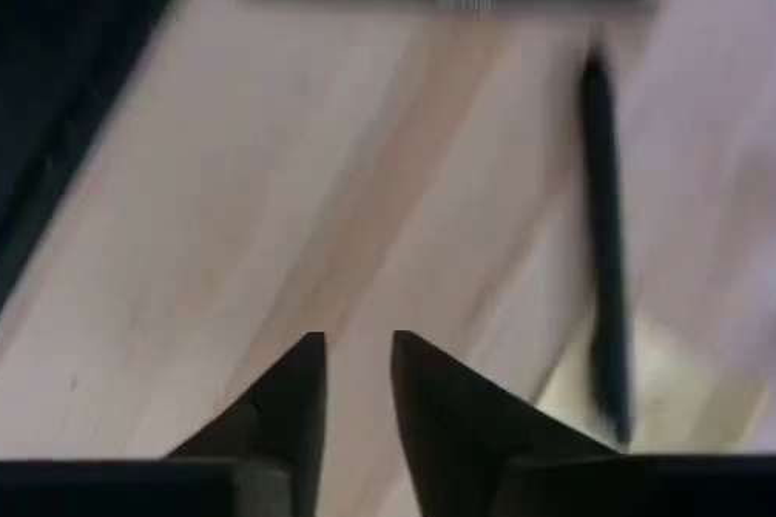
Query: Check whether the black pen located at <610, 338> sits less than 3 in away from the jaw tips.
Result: no
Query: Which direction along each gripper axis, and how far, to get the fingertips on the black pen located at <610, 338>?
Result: right: 3.6 in, then down: 1.1 in, then forward: 2.4 in
